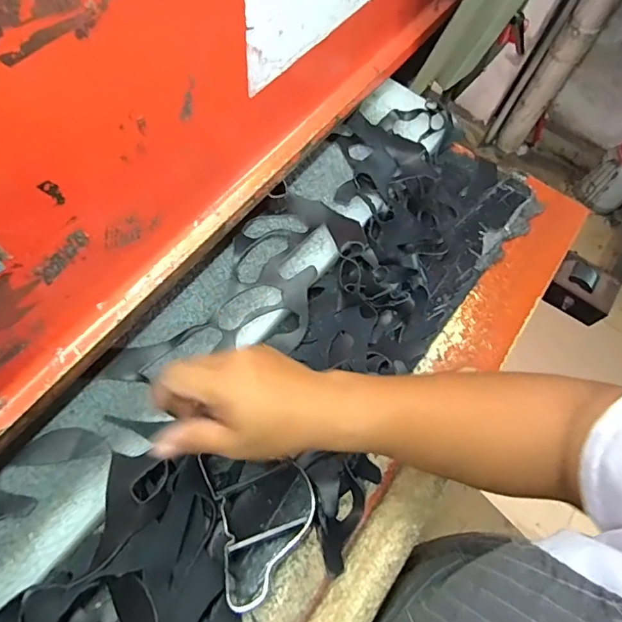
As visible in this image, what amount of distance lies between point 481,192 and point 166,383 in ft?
1.616

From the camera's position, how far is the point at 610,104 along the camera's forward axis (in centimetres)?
176.7

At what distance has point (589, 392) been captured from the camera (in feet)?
1.204

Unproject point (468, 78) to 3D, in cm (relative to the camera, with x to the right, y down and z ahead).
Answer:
(29.7, -43.9, 87.4)

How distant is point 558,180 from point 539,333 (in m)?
0.755

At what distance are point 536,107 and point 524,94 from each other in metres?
0.087

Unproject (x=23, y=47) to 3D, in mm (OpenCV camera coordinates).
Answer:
(-146, -134, 235)

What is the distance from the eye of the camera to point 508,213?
620mm

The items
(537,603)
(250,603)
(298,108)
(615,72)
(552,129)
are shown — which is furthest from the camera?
(552,129)

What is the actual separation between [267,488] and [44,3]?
0.418 metres

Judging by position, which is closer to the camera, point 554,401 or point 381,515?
point 554,401

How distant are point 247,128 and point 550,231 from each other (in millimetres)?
416

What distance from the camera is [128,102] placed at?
317 mm

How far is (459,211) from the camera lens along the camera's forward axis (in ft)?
2.031

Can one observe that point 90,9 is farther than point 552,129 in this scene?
No

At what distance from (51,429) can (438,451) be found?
34.2 centimetres

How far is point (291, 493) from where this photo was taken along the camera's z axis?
47.5 centimetres

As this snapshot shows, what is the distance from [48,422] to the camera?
45.6 centimetres

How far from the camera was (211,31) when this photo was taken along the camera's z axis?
1.120 feet

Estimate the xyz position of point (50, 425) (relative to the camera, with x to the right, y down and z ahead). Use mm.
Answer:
(-238, 102, 457)

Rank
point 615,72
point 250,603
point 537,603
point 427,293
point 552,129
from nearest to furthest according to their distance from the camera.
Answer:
point 537,603
point 250,603
point 427,293
point 615,72
point 552,129

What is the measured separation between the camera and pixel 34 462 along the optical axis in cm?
44.1

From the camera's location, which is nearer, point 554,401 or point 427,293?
point 554,401
